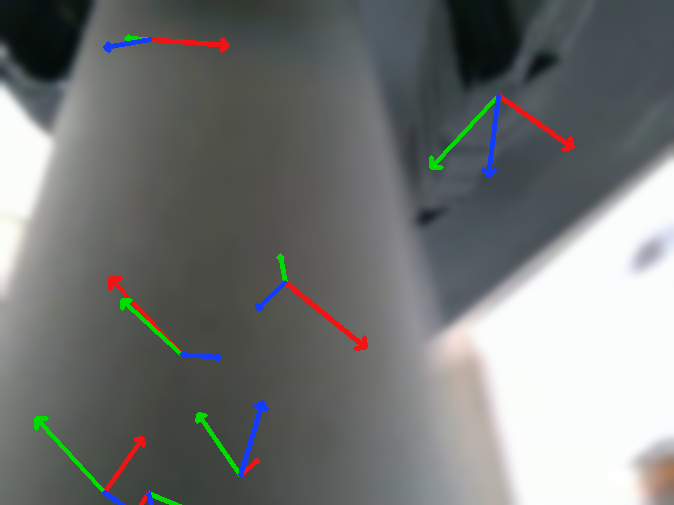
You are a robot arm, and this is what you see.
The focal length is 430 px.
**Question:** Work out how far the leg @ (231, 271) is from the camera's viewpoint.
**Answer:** 44 millimeters.

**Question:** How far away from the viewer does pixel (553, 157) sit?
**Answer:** 245 millimeters.

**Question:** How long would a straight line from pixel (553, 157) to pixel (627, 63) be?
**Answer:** 60 millimeters.

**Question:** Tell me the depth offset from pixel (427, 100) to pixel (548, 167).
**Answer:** 180 millimeters.

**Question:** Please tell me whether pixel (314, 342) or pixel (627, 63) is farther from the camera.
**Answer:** Pixel (627, 63).

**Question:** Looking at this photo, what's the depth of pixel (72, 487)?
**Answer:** 35 millimeters.

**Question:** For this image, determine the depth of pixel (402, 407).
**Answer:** 46 millimeters.

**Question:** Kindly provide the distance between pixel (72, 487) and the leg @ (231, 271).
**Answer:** 23 millimeters.

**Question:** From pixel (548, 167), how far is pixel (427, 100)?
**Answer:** 213 millimeters.

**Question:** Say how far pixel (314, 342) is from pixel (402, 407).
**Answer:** 13 millimeters.

